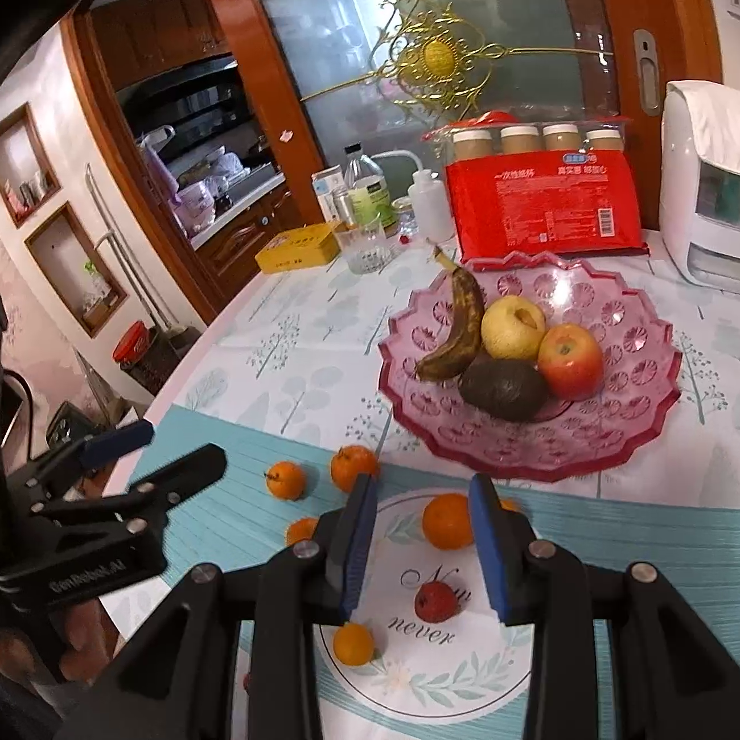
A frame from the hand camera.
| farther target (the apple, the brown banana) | brown banana |
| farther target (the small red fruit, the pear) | pear |
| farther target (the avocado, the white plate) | avocado |
